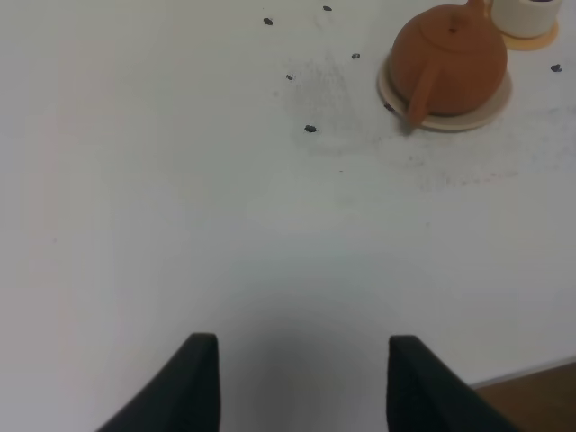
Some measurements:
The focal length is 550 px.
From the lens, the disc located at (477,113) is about 42 cm away.
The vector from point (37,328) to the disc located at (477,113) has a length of 34 cm.
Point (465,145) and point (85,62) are 33 cm apart.
